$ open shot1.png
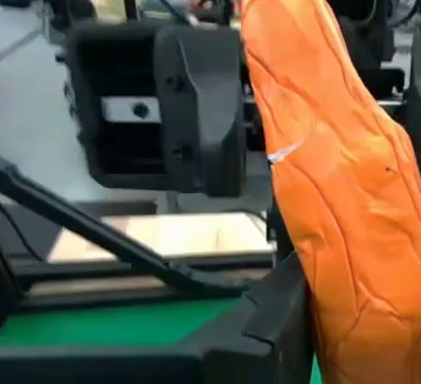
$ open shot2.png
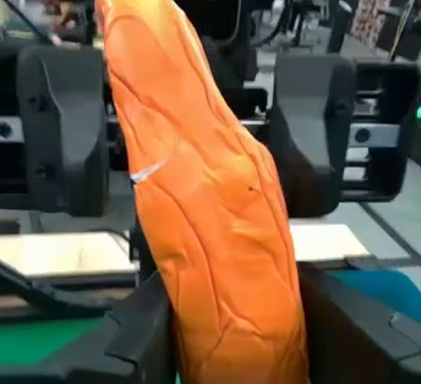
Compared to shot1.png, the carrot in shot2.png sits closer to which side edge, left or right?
left
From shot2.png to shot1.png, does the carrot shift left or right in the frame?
right
